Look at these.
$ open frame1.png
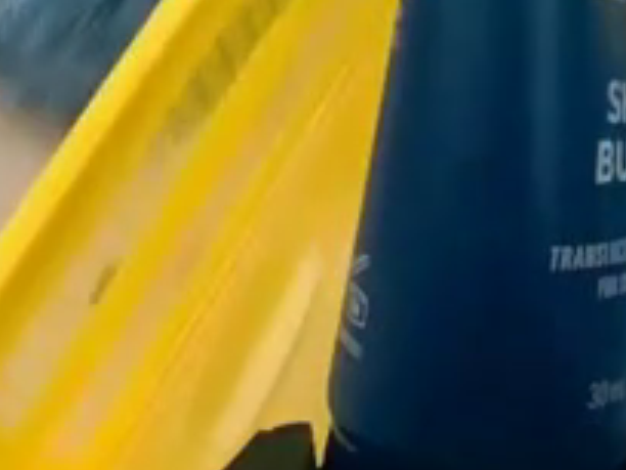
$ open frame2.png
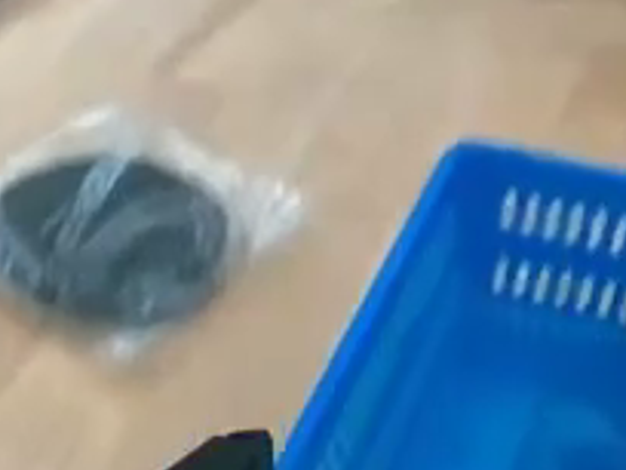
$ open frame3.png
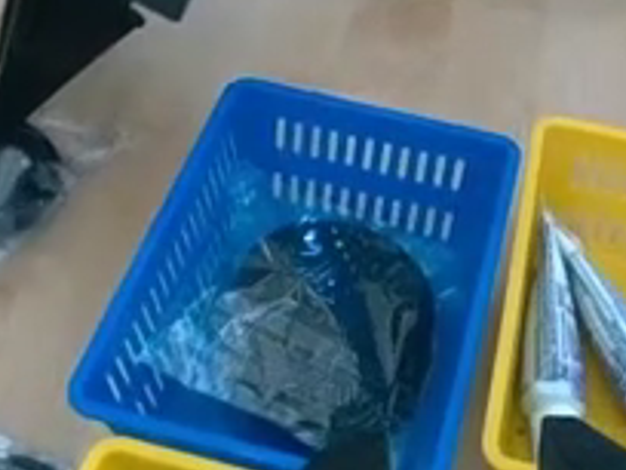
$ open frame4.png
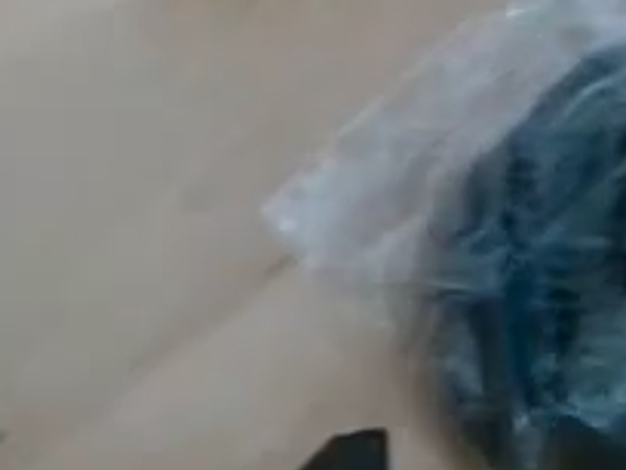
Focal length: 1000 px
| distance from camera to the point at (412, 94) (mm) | 169 |
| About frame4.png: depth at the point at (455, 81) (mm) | 173 |
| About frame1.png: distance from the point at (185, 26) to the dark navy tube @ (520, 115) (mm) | 80 |
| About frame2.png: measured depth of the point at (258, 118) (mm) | 427 |
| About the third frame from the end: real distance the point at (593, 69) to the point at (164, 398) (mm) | 246 |
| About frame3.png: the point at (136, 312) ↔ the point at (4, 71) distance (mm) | 138 |
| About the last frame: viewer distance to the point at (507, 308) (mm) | 163 |
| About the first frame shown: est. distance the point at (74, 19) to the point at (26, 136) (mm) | 25 |
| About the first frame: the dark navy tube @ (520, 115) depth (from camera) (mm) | 75 |
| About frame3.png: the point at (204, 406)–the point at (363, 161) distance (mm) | 112 |
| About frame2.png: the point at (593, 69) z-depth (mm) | 439 |
